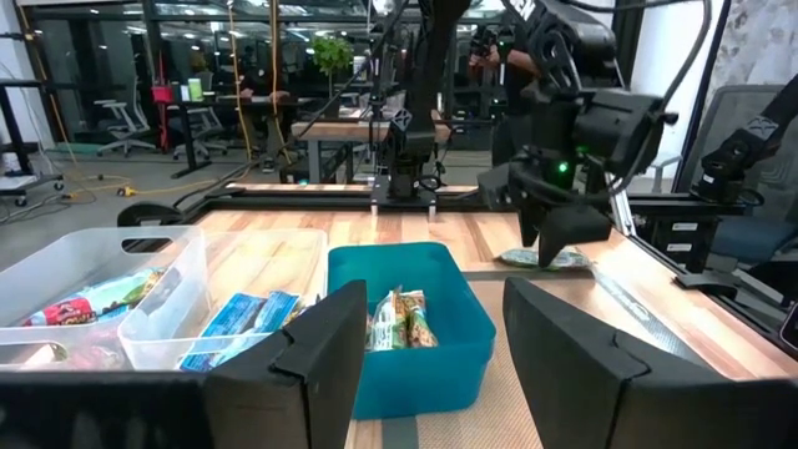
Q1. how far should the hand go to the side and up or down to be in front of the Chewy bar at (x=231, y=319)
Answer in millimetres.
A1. 170 millimeters left and 151 millimeters down, then it's aligned.

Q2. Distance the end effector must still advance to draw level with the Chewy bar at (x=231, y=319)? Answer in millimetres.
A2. Around 225 millimeters to go.

